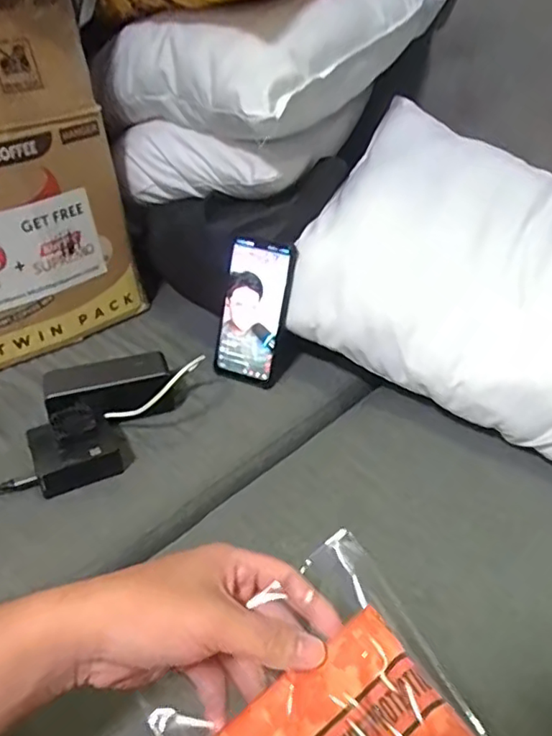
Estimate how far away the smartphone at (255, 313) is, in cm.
67.1
